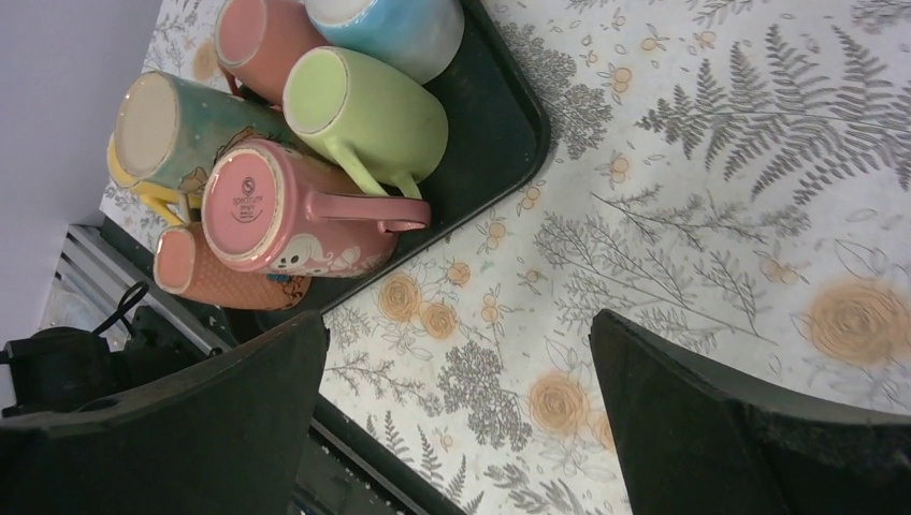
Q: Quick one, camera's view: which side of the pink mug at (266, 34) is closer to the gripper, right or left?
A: Right
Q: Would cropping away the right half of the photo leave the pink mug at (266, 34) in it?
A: Yes
